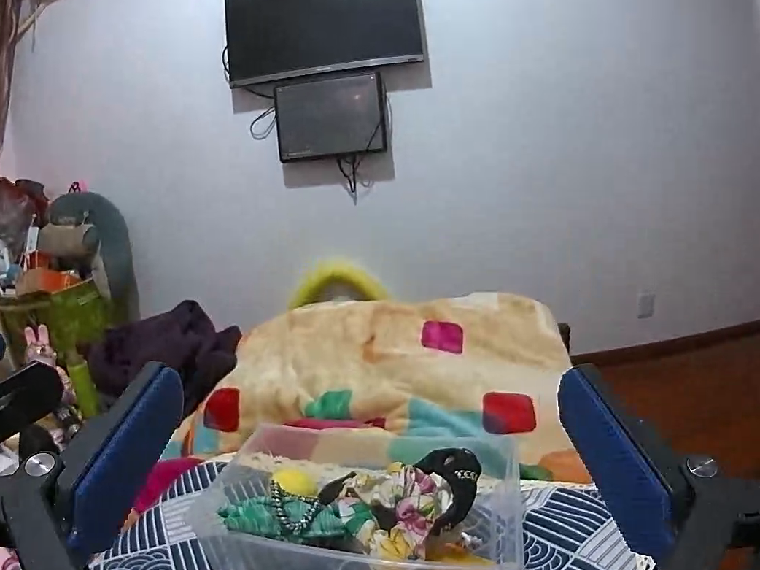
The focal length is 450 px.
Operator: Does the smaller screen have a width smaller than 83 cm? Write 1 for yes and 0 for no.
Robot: 1
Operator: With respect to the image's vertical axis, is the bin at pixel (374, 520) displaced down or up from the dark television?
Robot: down
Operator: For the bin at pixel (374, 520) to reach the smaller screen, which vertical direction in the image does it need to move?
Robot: up
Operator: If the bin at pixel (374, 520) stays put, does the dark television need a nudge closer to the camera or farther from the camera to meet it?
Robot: closer
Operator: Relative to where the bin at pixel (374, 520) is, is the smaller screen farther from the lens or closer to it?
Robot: farther
